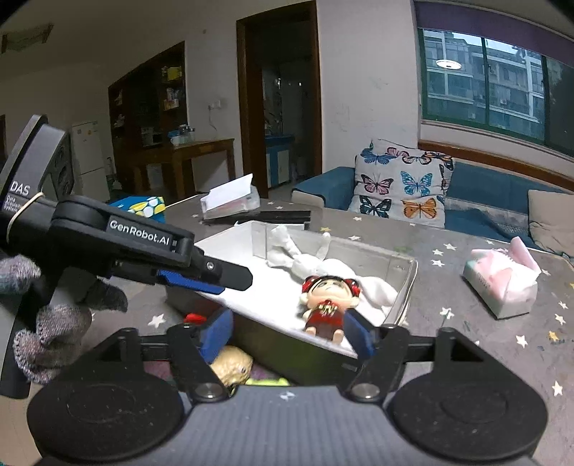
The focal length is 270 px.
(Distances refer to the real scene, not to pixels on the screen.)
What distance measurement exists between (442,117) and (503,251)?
237.1 centimetres

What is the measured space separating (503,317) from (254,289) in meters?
0.38

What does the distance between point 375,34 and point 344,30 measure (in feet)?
0.83

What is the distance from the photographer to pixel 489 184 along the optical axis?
1419 millimetres

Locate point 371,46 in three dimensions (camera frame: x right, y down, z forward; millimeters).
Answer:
(651, -1551, 1542)

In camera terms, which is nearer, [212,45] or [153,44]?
[212,45]

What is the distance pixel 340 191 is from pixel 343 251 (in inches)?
49.91

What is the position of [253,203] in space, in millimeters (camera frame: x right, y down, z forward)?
(-81, -108, 635)

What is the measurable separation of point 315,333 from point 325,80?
2168 mm

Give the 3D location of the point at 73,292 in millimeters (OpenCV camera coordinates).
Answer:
(-138, 29, 131)

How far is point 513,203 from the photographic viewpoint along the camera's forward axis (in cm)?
134.2

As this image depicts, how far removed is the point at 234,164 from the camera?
105.46 inches

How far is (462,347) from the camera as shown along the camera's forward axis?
0.231 feet

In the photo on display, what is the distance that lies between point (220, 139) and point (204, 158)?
0.32 m

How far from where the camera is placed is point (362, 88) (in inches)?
68.80

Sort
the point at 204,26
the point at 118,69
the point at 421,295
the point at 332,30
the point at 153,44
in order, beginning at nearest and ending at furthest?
the point at 421,295 < the point at 332,30 < the point at 204,26 < the point at 153,44 < the point at 118,69

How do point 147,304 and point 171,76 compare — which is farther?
point 171,76

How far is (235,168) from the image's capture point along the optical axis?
270.3 cm

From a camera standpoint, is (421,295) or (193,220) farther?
(193,220)

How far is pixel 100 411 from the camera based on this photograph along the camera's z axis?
0.04 metres

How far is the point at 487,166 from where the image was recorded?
150.2cm

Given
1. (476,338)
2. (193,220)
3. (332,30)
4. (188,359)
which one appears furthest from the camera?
(332,30)

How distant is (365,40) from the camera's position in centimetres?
153.8
